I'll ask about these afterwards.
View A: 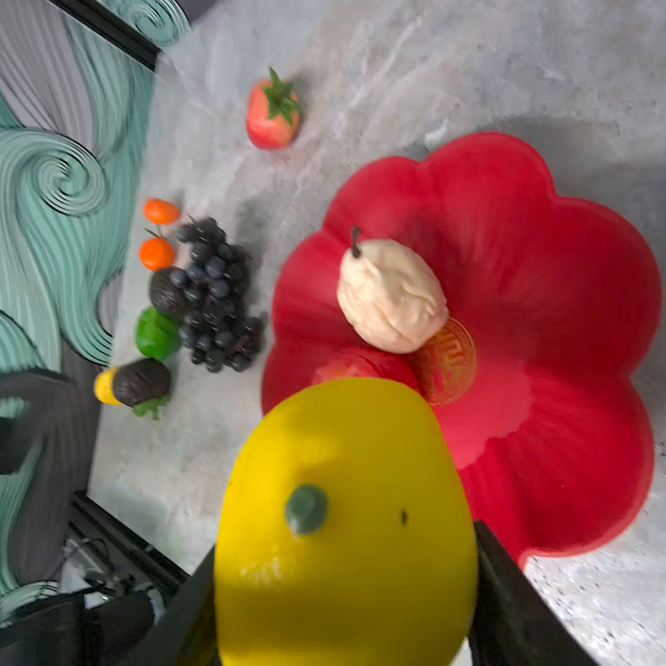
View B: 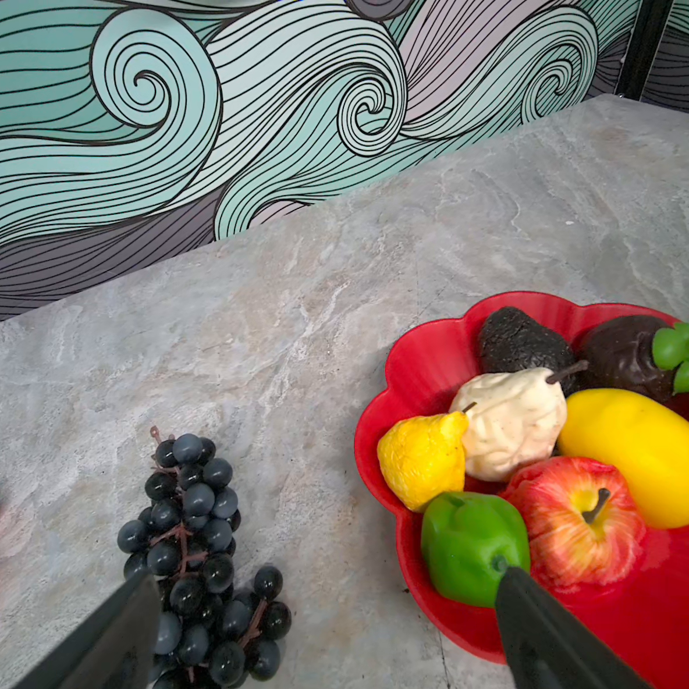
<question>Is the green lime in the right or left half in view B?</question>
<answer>right</answer>
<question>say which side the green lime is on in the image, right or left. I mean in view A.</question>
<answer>left</answer>
